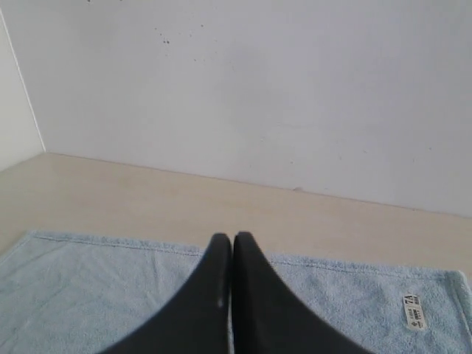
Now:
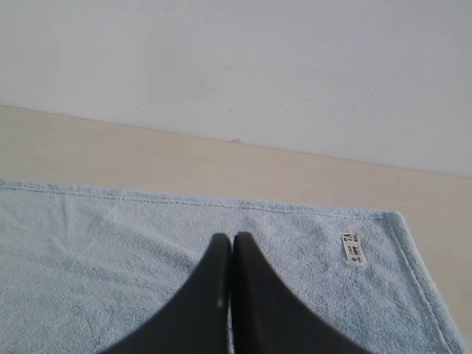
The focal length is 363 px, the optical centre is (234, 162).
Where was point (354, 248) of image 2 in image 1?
[415, 311]
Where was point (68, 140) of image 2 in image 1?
[152, 194]
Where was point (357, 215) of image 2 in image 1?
[419, 275]
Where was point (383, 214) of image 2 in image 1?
[446, 273]
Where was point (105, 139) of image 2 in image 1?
[183, 192]
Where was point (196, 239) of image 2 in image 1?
hidden
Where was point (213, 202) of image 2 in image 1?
[279, 259]
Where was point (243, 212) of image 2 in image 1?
[307, 270]
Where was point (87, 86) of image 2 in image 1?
[166, 144]
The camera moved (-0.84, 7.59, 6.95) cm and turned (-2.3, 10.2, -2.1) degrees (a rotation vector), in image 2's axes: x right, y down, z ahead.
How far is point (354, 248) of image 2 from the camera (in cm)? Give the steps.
In image 1: (415, 311)
Lens distortion: small
With the camera's turn undone = (415, 311) rotated by (2.3, -10.2, 2.1) degrees = (333, 290)
Shift in y = 290 − 248 = 42 px
Pixels from centre = 290 − 162 = 128 px
Depth = (focal length × move down − pixels from centre × move ahead) ÷ shift = (363 × 7.59 − 128 × 6.95) ÷ 42 = (2755.17 − 889.6) ÷ 42 = 1865.57 ÷ 42 = 44.4 cm
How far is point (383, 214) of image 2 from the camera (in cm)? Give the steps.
In image 1: (446, 273)
Lens distortion: small
With the camera's turn undone = (446, 273) rotated by (2.3, -10.2, 2.1) degrees = (362, 255)
Shift in y = 255 − 214 = 41 px
Pixels from centre = 255 − 162 = 93 px
Depth = (focal length × move down − pixels from centre × move ahead) ÷ shift = (363 × 7.59 − 93 × 6.95) ÷ 41 = (2755.17 − 646.35) ÷ 41 = 2108.82 ÷ 41 = 51.4 cm
